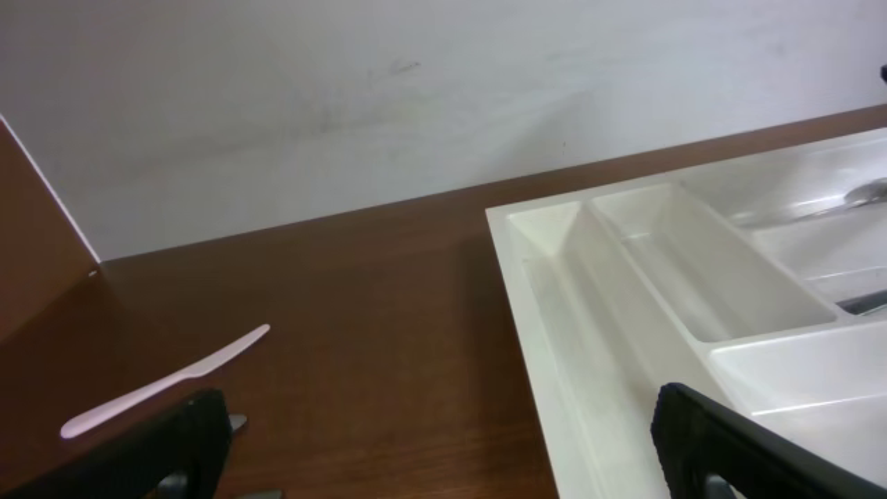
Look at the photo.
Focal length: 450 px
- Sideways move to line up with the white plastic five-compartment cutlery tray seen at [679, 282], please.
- right: 19.1cm
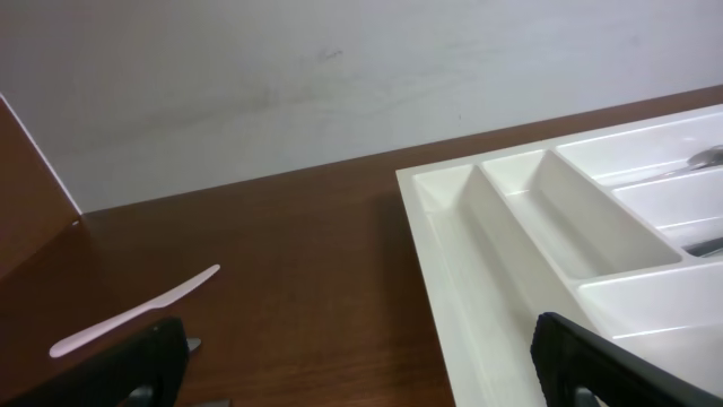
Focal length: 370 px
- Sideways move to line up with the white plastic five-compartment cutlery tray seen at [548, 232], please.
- right: 18.4cm
